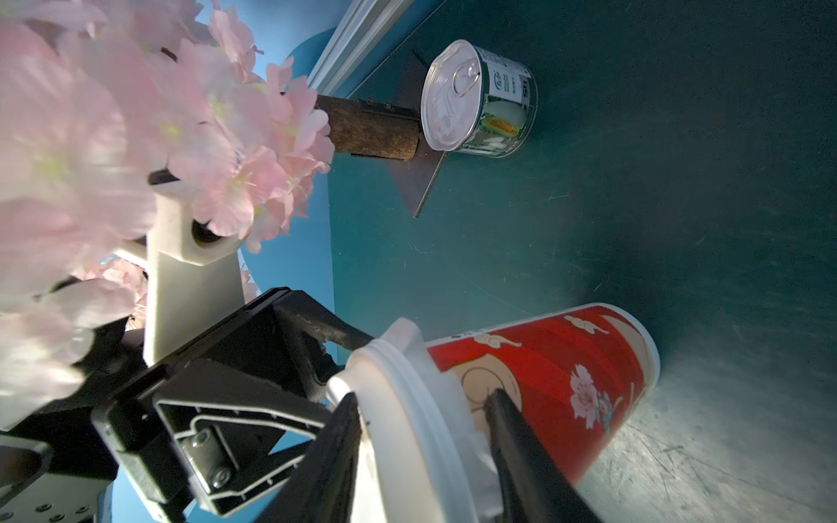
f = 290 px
the small can offset from fingertips along pointing direction (metres): 0.168
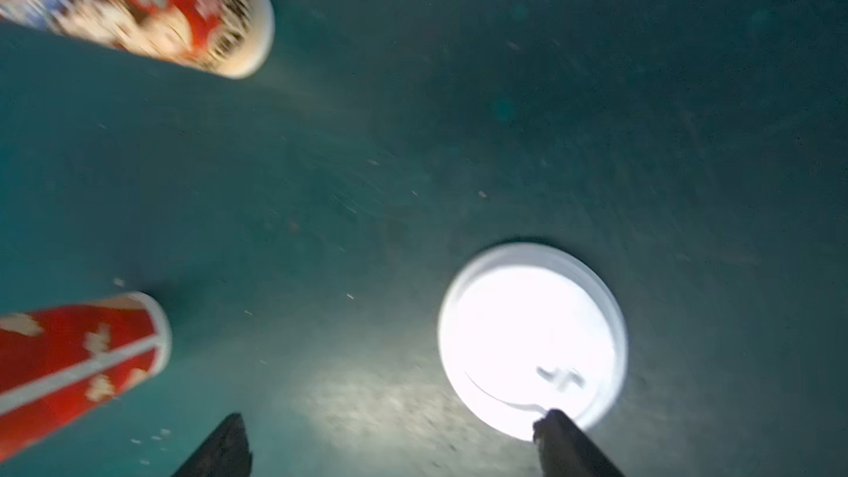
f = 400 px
the loose lid at x=533, y=340 offset from fingertips along pointing direction (metres): 0.085
